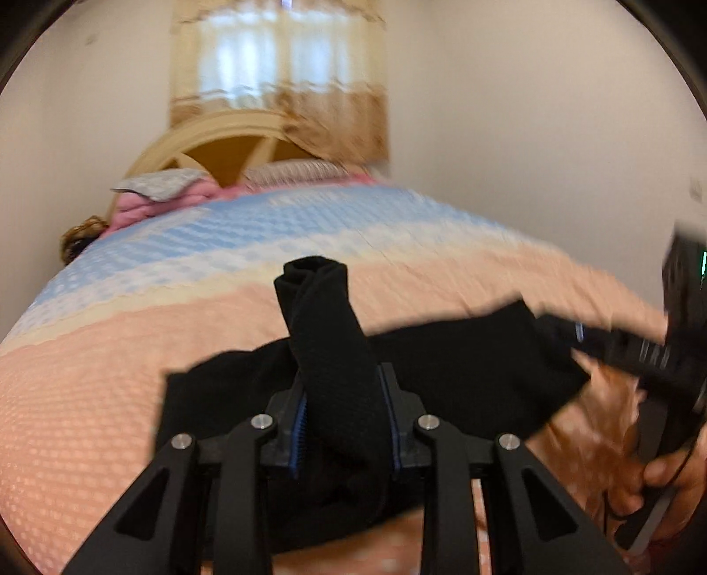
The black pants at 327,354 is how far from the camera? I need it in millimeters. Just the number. 102
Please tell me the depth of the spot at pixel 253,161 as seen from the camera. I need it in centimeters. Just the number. 150.1
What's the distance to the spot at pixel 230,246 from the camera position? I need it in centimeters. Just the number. 55.0
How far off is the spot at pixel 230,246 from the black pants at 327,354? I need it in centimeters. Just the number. 53.1
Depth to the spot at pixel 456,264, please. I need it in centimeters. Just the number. 43.0
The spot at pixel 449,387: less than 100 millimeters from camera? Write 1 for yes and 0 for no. 0
